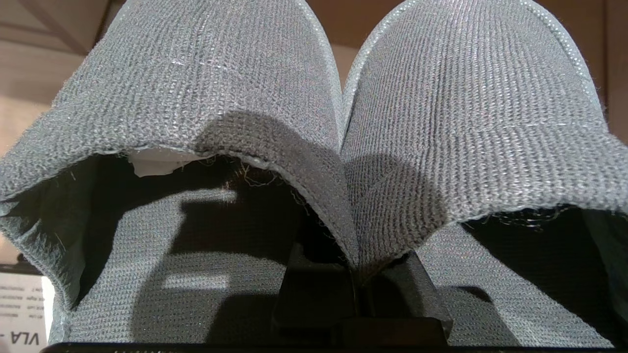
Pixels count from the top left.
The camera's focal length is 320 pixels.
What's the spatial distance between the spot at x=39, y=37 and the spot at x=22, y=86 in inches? 4.4 inches
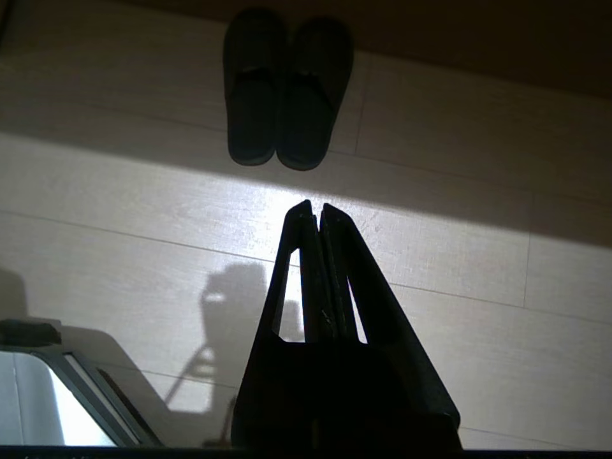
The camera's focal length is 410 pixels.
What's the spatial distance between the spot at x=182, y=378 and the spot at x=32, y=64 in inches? 22.1 inches
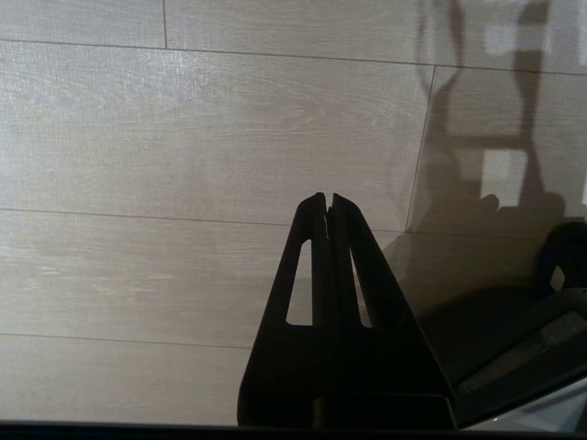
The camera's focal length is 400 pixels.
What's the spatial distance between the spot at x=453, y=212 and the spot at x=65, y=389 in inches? 24.6 inches
